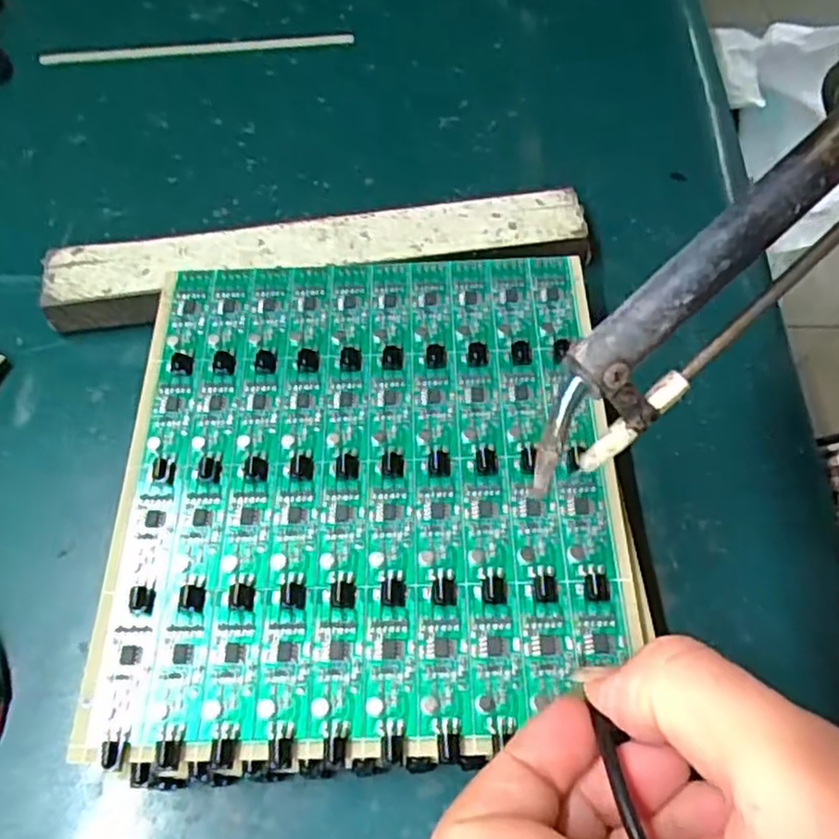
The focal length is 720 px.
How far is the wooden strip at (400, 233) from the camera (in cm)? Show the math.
Edges: (38, 294), (589, 230)
Physical size ≈ 20.6 cm
Size in pixels = √((589 - 38)² + (294 - 230)²) = 555 px
Depth = focal length · physical size / size in pixels = 720 · 20.6 / 555 = 26.7 cm
